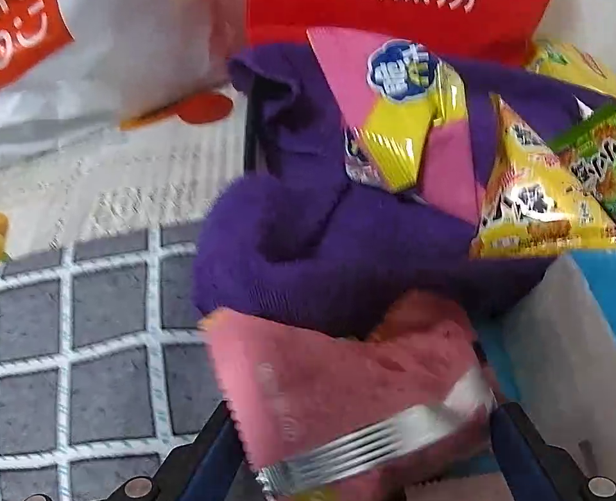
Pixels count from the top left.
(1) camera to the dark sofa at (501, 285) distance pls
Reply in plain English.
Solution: No dark sofa in view, so I can't say.
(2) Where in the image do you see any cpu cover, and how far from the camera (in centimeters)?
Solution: I can't find the cpu cover in this picture.
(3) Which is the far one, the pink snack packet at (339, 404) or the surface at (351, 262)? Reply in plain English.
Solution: It would be the surface at (351, 262).
